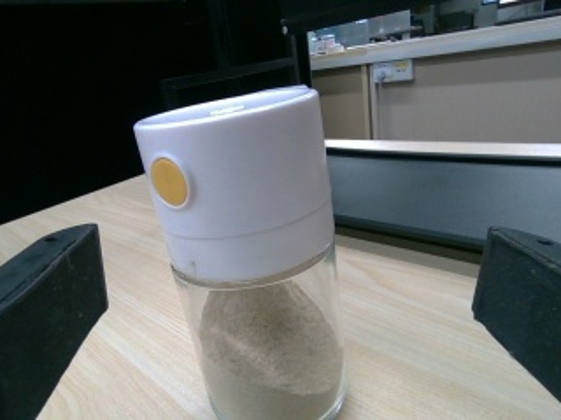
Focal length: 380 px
Q: Tell me the distance between the camera and the shaker jar at (x=258, y=263).
Options: 4.5 inches | 3.0 inches | 2.0 inches | 6.7 inches
A: 4.5 inches
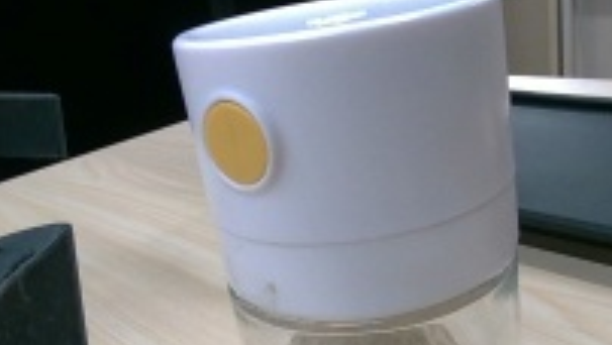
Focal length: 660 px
Q: Tell me the distance between the camera and the spot at pixel (x=59, y=34).
Options: 24.5 inches | 53.3 inches
A: 53.3 inches
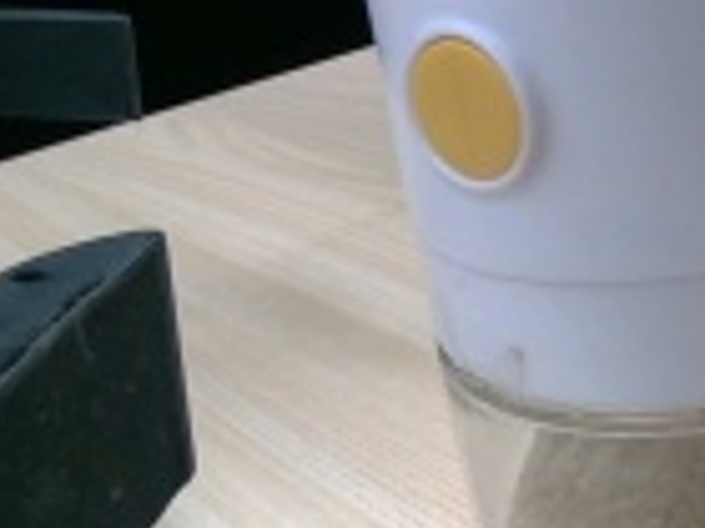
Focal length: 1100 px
Q: Tell me the distance between the camera and the jar at (x=677, y=344).
Options: 4.2 inches | 8.8 inches | 39.2 inches | 18.6 inches
A: 4.2 inches
